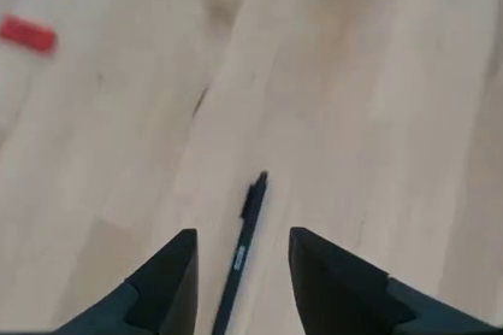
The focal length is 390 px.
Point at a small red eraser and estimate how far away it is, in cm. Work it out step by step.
Position in the image: (21, 31)
Edges: (1, 25), (56, 44)
Apparent size = sqrt((56 - 1)^2 + (44 - 25)^2) = 58 px
Actual size: about 5.2 cm
Distance from the camera = focal length * actual size / apparent size = 390 * 5.2 / 58 = 35.0 cm
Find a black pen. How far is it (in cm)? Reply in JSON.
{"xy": [253, 203], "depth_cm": 32.3}
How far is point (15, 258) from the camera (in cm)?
30.3
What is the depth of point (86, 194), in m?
0.318
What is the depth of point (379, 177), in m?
0.336
